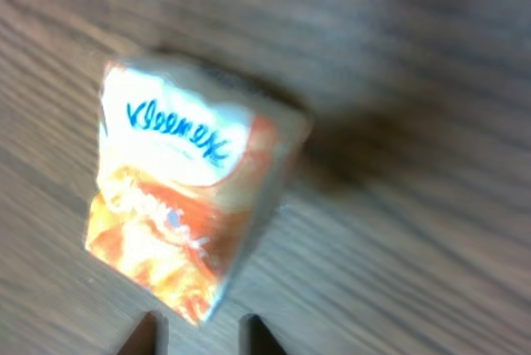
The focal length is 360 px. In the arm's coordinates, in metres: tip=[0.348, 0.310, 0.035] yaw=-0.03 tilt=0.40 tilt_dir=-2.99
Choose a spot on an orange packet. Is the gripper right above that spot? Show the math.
Orange packet: at (201, 139)
Spot straight below the gripper: (257, 245)
Gap right in the image ≈ -0.007 m
Gap up in the image ≈ 0.048 m
Image right, in the arm's axes = (cos(yaw), sin(yaw)) = (cos(-0.03), sin(-0.03)) = (1.000, -0.030)
Image up, in the arm's axes = (-sin(yaw), cos(yaw)) = (0.030, 1.000)
Move = gap right * image right + gap up * image up = -0.007 * (1.000, -0.030) + 0.048 * (0.030, 1.000) = (-0.006, 0.048) m
Goal = tip + move = (0.348, 0.310) + (-0.006, 0.048) = (0.342, 0.358) m
Distance to move = sqrt((-0.006)^2 + 0.048^2) = 0.048 m
Lined up (within 0.02 m)? 0.048 >= 0.02, so no
